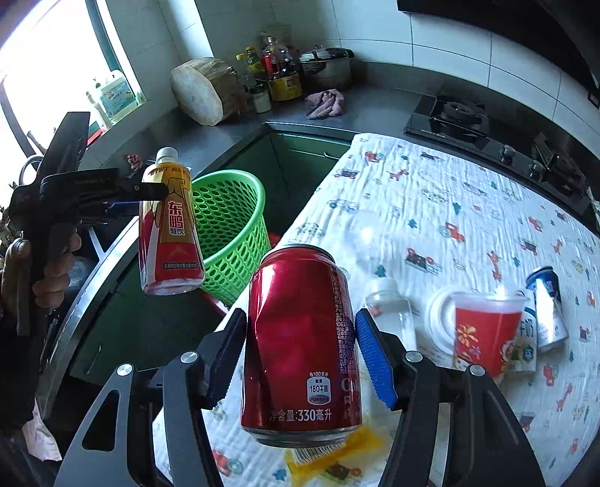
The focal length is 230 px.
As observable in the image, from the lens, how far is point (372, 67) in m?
0.71

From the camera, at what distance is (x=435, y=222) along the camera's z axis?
1.033 ft

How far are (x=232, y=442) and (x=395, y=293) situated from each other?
273 mm

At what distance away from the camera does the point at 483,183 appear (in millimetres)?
342

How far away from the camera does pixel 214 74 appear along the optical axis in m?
0.53

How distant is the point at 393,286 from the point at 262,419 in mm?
232

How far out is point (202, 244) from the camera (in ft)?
1.90

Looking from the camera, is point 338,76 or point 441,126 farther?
point 338,76

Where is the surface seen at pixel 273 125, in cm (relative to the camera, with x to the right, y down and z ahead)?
(-8.3, -42.5, 67.1)

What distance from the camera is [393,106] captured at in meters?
0.61

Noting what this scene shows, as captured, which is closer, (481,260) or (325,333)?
(325,333)

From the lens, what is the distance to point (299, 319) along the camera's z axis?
0.338 ft

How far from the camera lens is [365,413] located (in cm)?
19.8

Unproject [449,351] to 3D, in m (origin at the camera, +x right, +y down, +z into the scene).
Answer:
(0.172, 0.111, 0.207)

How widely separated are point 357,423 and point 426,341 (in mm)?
190

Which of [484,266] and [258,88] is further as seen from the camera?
[258,88]

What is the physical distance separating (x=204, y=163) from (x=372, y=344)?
0.66 metres

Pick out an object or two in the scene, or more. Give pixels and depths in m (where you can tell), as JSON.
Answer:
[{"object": "gas stove", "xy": [450, 120], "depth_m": 0.505}, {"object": "basket", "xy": [228, 228], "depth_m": 0.605}, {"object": "yellow wrapper", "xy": [337, 457]}, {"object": "red plastic cup", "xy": [483, 333], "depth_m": 0.141}, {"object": "small clear bottle", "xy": [390, 311]}, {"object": "dented red soda can", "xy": [300, 344], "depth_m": 0.096}]
